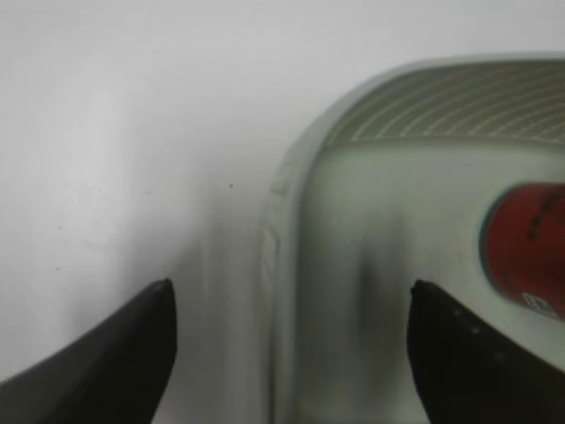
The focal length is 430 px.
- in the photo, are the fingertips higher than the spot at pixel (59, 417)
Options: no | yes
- yes
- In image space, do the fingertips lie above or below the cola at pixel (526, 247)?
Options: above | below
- below
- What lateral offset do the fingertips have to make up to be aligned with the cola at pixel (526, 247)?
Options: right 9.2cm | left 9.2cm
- right 9.2cm
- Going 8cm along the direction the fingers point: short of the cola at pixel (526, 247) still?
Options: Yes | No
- No
